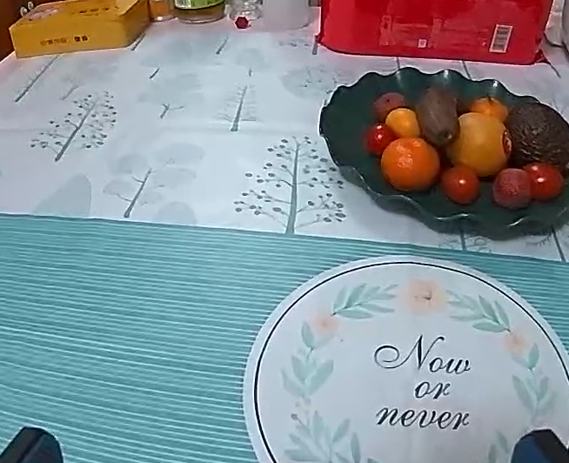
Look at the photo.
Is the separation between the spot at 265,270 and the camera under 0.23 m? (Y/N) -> N
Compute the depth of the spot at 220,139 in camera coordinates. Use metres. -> 0.478 m
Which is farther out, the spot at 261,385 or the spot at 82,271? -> The spot at 82,271
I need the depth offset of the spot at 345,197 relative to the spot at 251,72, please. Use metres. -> -0.164 m
